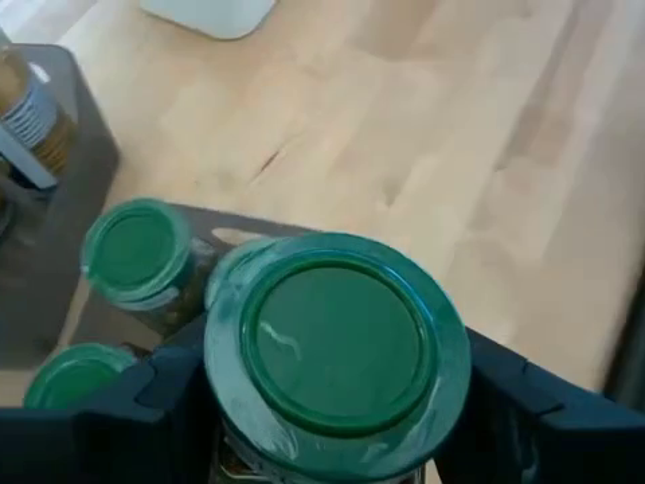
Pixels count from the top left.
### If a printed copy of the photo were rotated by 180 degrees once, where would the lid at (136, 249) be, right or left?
right

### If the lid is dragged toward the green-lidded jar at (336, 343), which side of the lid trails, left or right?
left

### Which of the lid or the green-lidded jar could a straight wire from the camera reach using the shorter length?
the green-lidded jar

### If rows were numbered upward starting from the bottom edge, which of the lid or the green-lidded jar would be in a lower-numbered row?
the green-lidded jar

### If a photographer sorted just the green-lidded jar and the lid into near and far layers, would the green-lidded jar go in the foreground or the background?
the foreground

